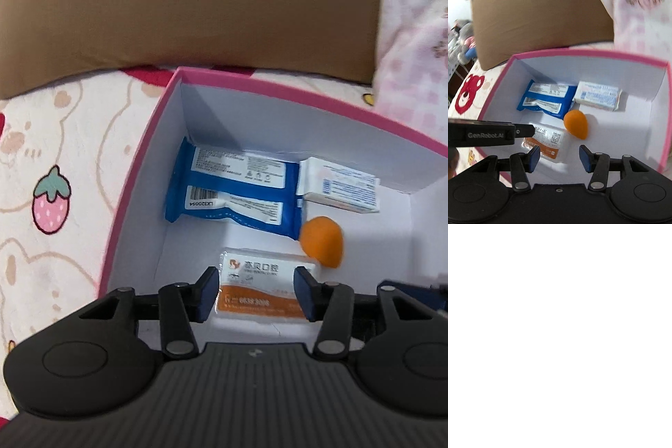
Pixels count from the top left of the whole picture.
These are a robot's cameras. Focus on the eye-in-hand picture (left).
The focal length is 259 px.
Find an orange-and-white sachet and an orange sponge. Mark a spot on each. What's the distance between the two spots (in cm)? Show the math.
Orange-and-white sachet: at (262, 286), depth ≈ 20.4 cm
Orange sponge: at (321, 246), depth ≈ 22.3 cm
Offset across the image ≈ 6.0 cm
Depth offset = 22.3 - 20.4 = 1.9 cm
Total distance = sqrt(offset across the image^2 + depth offset^2) = sqrt(6.0^2 + 1.9^2) = 6.3 cm
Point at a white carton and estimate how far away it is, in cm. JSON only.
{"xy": [340, 188], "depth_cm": 24.9}
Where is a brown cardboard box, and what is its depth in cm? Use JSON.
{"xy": [181, 37], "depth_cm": 23.5}
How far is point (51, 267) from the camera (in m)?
0.206
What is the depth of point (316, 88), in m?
0.300
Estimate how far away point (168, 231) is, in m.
0.231
